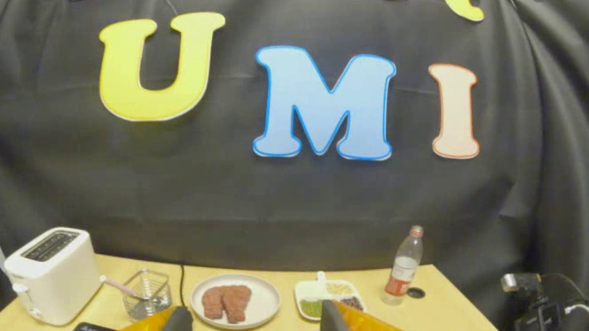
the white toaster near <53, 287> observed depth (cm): 36.2
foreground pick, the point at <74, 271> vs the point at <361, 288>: point at <74, 271>
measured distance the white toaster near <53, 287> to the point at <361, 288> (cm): 76.1
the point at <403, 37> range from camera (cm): 71.8
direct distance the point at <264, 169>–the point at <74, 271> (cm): 55.0
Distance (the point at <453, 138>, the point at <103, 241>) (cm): 113.7
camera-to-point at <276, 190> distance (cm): 72.9
